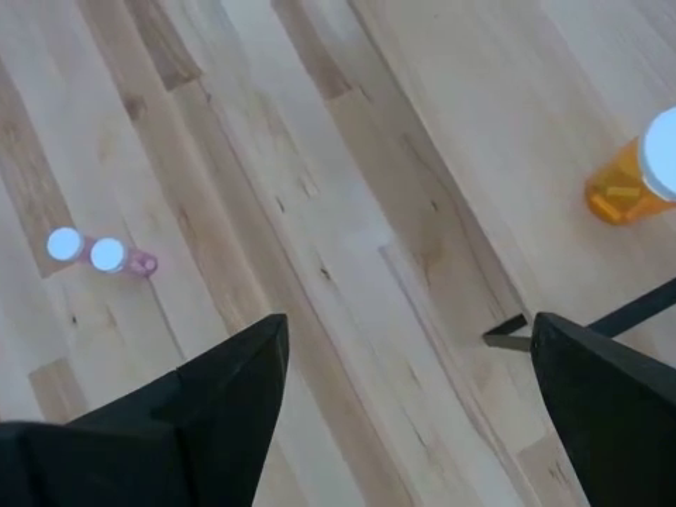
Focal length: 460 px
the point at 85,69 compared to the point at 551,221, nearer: the point at 551,221
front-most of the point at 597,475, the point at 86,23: the point at 597,475
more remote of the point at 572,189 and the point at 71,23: the point at 71,23
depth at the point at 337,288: 42 cm
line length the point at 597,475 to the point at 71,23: 58 cm
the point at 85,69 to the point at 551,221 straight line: 46 cm
